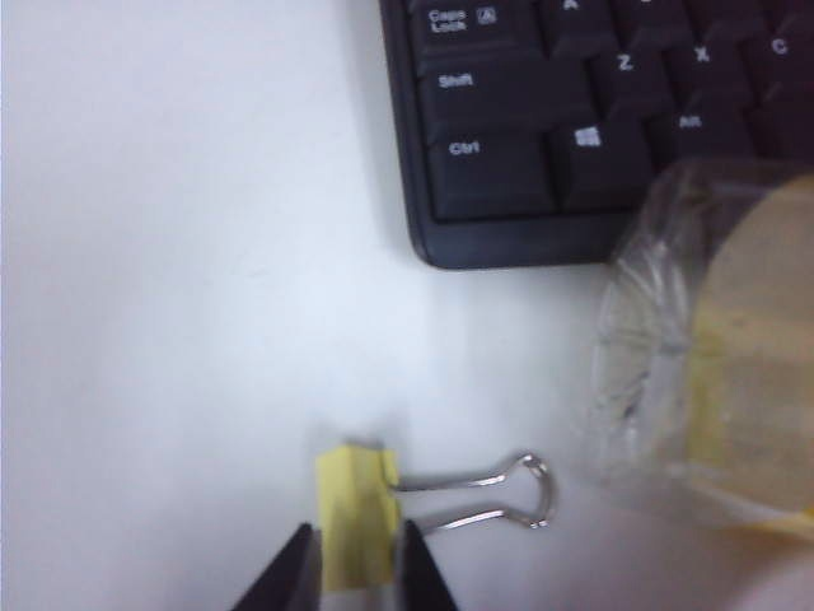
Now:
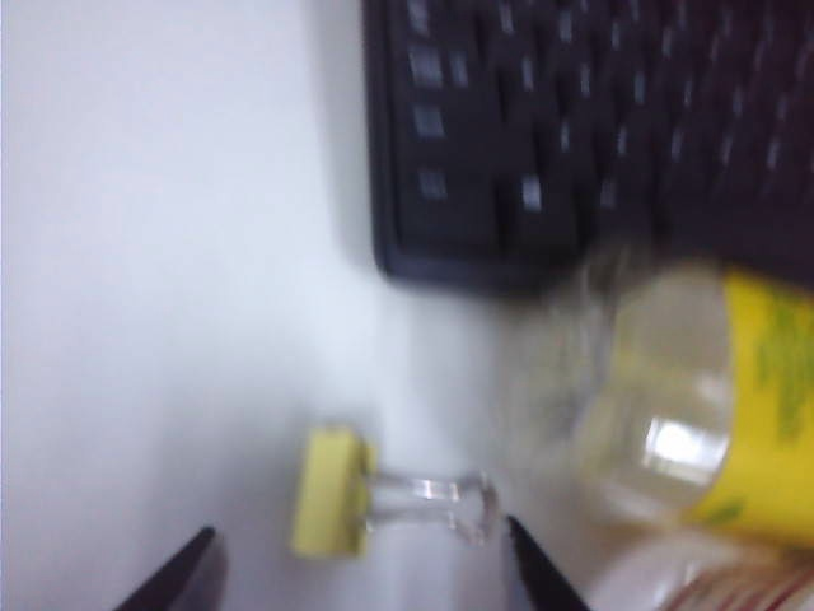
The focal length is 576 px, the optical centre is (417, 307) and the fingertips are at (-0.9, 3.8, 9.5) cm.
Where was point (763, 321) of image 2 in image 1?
out of view
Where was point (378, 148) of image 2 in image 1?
[403, 113]
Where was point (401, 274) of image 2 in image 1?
[442, 258]
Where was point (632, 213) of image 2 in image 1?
[725, 128]
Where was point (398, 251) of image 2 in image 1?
[436, 231]
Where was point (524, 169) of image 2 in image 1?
[577, 104]
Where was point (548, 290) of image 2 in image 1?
[618, 244]
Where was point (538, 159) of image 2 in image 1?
[592, 85]
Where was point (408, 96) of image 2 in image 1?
[430, 47]
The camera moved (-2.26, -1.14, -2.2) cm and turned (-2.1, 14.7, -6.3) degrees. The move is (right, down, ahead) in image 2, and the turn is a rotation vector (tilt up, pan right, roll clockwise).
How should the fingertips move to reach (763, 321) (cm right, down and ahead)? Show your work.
Same point in image 1: out of view, so can't triangulate
Depth by eye: about 11.5 cm
Right of the camera = (x - centre x) * depth / focal length = (763 - 417) * 11.5 / 576 = 6.9 cm
Down from the camera = (y - centre y) * depth / focal length = (321 - 307) * 11.5 / 576 = 0.3 cm
Offset = (right, down, depth) - fingertips = (6.9, 0.3, 11.5) - (-0.9, 3.8, 9.5) = (7.8, -3.5, 2.0) cm
Between the fingers? no
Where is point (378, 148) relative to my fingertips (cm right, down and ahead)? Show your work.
Same point in image 1: (403, 113)
Lens distortion: small
Corrected for the turn = (403, 113) rotated by (2.1, -14.7, 6.3) degrees = (274, 73)
Parallax in x = 274 - 378 = -104 px
Pixels from centre = 274 - 417 = -143 px
Depth = (focal length * move right - pixels from centre * move ahead) / parallax = (576 * (-2.26) - (-143) * (-2.2)) / (-104) = (-1301.76 - 314.6) / (-104) = -1616.36 / (-104) = 15.5 cm
Right of the camera = (x - centre x) * depth / focal length = (378 - 417) * 15.5 / 576 = -1.0 cm
Down from the camera = (y - centre y) * depth / focal length = (148 - 307) * 15.5 / 576 = -4.3 cm
Offset = (right, down, depth) - fingertips = (-1.0, -4.3, 15.5) - (-0.9, 3.8, 9.5) = (-0.1, -8.1, 6.0) cm
Between the fingers? no
